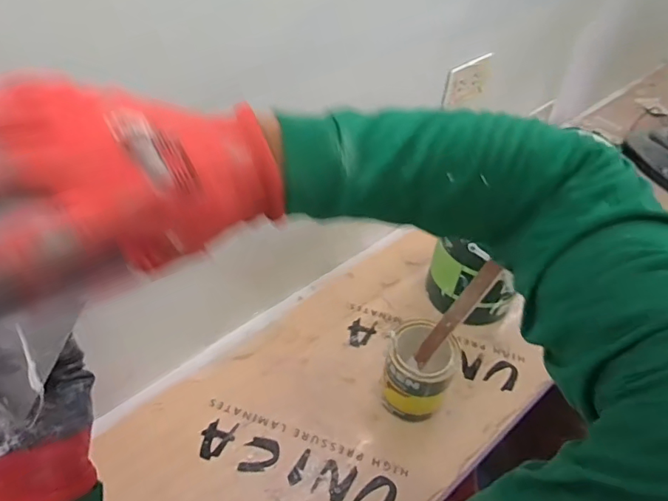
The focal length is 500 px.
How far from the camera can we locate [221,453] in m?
0.751

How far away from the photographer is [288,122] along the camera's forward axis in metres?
0.298

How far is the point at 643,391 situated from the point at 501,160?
0.158m

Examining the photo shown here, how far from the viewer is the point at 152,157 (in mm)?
226

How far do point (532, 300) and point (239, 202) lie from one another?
0.199 m

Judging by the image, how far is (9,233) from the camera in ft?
0.593

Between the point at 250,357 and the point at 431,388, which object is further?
the point at 250,357

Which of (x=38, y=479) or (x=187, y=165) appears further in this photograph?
(x=38, y=479)

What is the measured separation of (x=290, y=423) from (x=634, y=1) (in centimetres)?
160.6

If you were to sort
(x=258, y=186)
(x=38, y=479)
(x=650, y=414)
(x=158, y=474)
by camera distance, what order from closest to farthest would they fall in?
1. (x=650, y=414)
2. (x=258, y=186)
3. (x=38, y=479)
4. (x=158, y=474)

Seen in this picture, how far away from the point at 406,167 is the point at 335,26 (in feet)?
2.271

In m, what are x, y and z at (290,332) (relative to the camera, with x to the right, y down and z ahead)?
(-0.079, 0.148, 0.905)

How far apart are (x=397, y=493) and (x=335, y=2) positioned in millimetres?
814

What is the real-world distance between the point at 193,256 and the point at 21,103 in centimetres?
10.2

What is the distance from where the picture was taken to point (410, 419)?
0.784m

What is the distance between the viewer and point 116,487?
689 mm

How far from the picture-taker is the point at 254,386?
0.827 metres

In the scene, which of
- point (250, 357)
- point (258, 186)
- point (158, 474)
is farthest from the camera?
point (250, 357)

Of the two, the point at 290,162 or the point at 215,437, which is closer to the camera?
the point at 290,162

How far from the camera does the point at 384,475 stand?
2.411 ft

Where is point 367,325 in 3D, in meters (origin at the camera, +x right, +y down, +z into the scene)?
(0.062, 0.137, 0.917)

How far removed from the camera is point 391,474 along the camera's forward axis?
73.6 centimetres

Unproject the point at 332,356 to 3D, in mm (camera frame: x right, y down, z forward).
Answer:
(-2, 185, 873)
